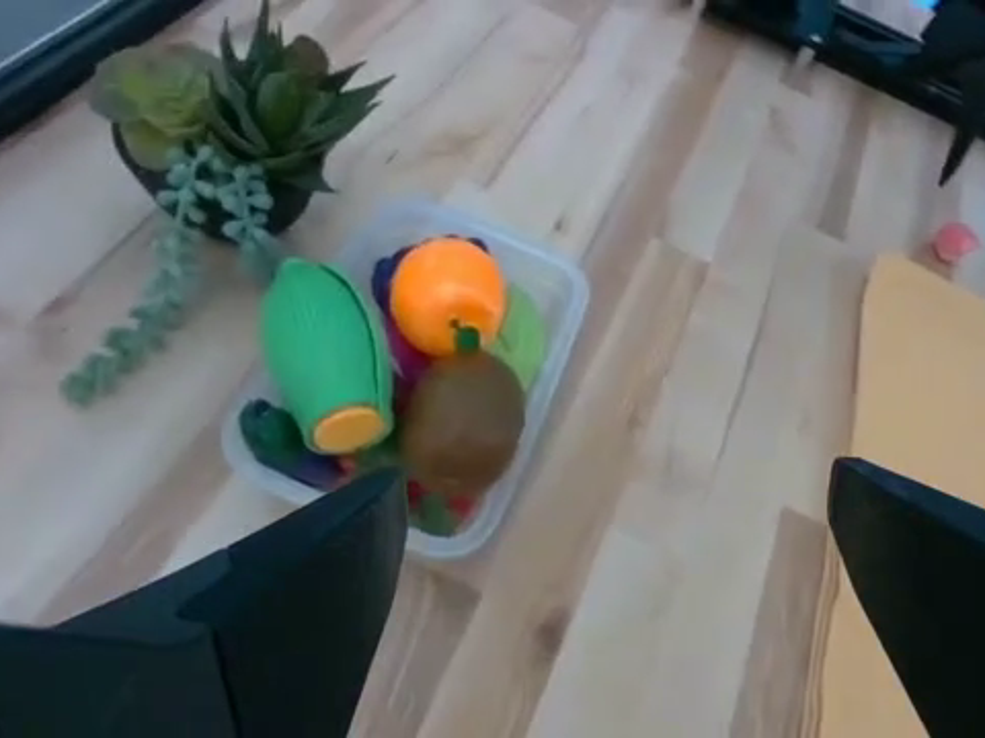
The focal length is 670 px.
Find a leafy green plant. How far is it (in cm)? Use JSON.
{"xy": [148, 80], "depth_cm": 31.8}
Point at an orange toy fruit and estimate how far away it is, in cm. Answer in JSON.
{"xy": [450, 288], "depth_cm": 28.8}
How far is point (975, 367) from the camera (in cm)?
43.9
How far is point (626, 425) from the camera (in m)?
0.376
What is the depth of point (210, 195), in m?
0.319
